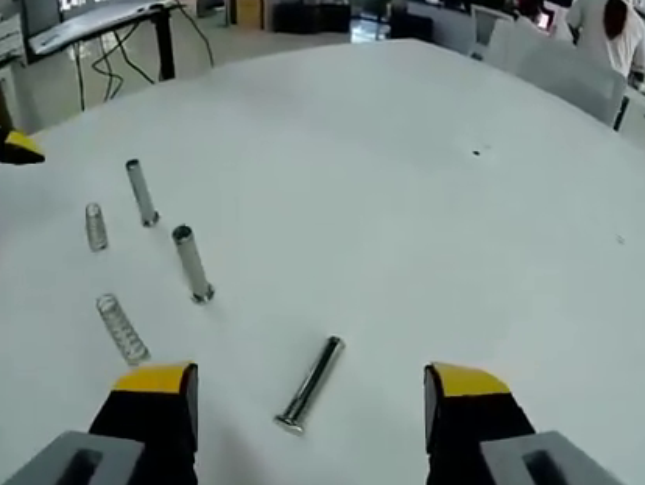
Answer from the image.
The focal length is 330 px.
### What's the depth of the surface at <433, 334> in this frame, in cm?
In this image, the depth of the surface at <433, 334> is roughly 21.0 centimetres.

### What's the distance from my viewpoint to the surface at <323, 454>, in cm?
In this image, the depth of the surface at <323, 454> is roughly 14.7 centimetres.

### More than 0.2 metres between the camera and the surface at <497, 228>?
yes

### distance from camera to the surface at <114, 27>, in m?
The surface at <114, 27> has a depth from the camera of 0.396 metres.

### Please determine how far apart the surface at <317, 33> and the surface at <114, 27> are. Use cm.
Taking depth into account, the surface at <317, 33> and the surface at <114, 27> are 416.5 centimetres apart.

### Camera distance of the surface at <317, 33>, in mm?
The distance from the camera to the surface at <317, 33> is 3785 millimetres.

